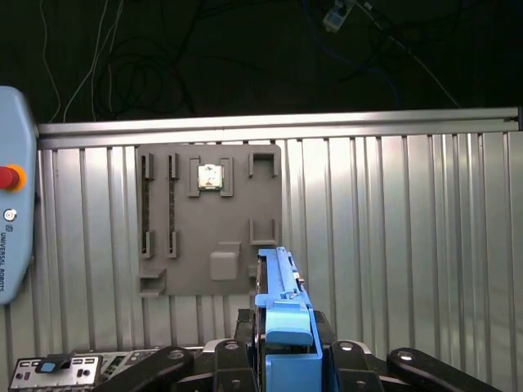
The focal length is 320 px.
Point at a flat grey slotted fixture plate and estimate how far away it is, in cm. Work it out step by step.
Position in the image: (208, 229)
Endpoints: (208, 145), (212, 294)
Size in pixels = √((212 - 208)² + (294 - 145)²) = 149 px
Real size ≈ 21.6 cm
Distance = focal length × real size / size in pixels = 320 × 21.6 / 149 = 46.4 cm
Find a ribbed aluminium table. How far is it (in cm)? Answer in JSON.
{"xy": [409, 246], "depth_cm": 48.3}
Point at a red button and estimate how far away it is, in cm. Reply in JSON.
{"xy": [9, 177], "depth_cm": 41.0}
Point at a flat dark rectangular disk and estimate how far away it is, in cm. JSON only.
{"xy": [262, 278], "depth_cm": 19.1}
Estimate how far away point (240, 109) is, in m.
1.30
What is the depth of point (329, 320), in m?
0.48
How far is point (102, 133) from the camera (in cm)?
47.1
